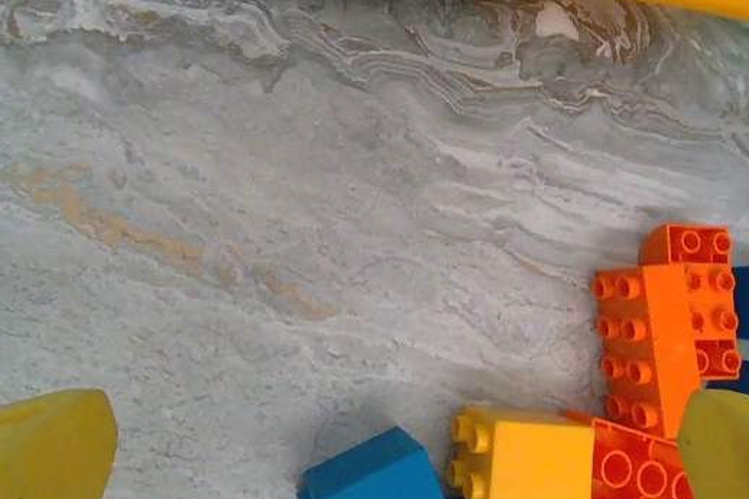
If the photo is flipped horizontally, on which side of the yellow brick seen at (521, 465) would the orange brick seen at (644, 324) appear: right or left?
Options: right | left
left
From the camera's view, to catch the blue block seen at (373, 498) before it topples sideways into the yellow brick seen at (521, 465), put the support on its left or right side?
Options: right | left
right
With only rightward moves allowed in the camera's view, which of the orange brick seen at (644, 324) or the blue block seen at (373, 498) should be moved to close the gap between them?
Options: the blue block | the orange brick
the blue block
